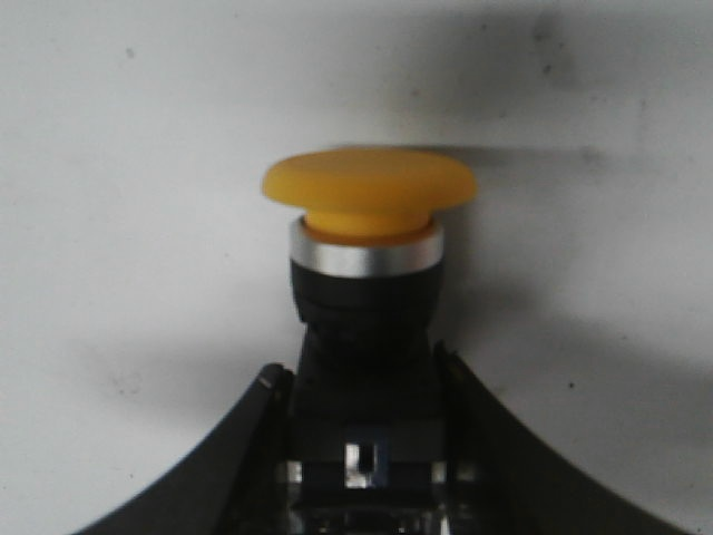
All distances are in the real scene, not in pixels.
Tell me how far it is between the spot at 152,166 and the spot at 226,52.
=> Roughly 3.2 cm.
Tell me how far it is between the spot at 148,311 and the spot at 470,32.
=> Roughly 10.2 cm.
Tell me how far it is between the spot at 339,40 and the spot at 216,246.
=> Roughly 5.6 cm.
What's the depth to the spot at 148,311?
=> Somewhere near 14.2 cm.
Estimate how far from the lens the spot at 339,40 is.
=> Close to 11.8 cm.
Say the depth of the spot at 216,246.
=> 13.4 cm from the camera.
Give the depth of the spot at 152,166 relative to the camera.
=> That's 13.1 cm.
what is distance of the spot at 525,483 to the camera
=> Approximately 7.0 cm.
